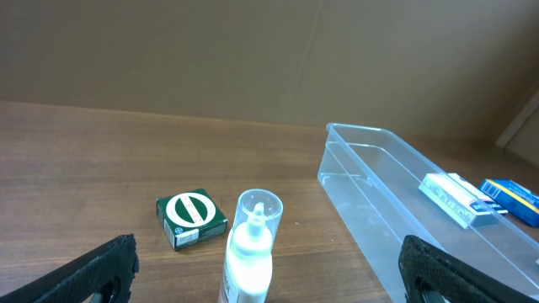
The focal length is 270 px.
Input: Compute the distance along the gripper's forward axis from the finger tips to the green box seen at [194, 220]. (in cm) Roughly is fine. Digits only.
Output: 17
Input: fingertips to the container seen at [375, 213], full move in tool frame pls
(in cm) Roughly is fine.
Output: right by 13, down by 14, forward by 20
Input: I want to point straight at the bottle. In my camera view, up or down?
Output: down
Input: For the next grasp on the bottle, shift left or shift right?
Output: left
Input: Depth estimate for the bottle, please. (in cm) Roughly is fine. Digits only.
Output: 18
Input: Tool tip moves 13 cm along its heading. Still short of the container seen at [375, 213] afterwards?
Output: yes
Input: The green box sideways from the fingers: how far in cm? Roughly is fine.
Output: left by 8
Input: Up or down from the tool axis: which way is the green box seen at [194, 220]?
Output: down
